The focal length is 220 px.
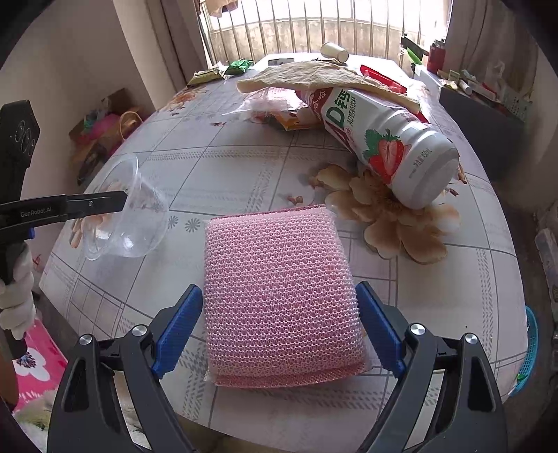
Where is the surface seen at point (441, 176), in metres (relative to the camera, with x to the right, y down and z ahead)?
(0.117, -0.039, 0.117)

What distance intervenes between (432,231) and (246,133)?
22.2cm

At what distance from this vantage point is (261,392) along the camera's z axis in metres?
0.100

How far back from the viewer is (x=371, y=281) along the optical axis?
0.130m

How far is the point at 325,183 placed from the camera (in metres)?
0.179

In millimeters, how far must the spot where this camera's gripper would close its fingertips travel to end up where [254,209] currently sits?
72

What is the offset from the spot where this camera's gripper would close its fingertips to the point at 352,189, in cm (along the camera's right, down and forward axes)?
(6.1, -7.1, 4.2)

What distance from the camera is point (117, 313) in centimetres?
13.5

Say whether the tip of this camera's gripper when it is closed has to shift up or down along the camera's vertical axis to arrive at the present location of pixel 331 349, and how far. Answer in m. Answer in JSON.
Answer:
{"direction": "down", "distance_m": 0.020}

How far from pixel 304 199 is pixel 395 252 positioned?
0.272 ft

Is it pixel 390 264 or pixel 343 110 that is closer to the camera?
pixel 390 264

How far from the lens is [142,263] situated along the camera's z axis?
158 millimetres

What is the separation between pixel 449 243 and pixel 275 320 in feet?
0.478

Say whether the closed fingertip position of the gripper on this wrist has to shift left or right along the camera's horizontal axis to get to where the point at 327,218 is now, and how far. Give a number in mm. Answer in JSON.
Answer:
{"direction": "right", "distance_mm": 28}

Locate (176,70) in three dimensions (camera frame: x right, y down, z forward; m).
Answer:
(-0.599, -0.947, 0.896)

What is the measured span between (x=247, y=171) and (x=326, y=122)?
9.1cm

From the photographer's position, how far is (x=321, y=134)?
0.219 m

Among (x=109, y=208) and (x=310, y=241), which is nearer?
(x=310, y=241)

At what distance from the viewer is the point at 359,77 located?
0.156 m

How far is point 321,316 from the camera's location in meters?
0.095

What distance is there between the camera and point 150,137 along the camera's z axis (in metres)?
0.286

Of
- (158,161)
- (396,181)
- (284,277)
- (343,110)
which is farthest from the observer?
(158,161)

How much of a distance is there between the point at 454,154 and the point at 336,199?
10.3 cm

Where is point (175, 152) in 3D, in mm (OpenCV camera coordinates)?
(-133, -102, 242)

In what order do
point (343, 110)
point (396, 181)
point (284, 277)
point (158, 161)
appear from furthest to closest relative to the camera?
1. point (158, 161)
2. point (343, 110)
3. point (396, 181)
4. point (284, 277)

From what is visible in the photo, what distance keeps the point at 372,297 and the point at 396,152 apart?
0.318 ft

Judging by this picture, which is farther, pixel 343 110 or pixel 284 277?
pixel 343 110
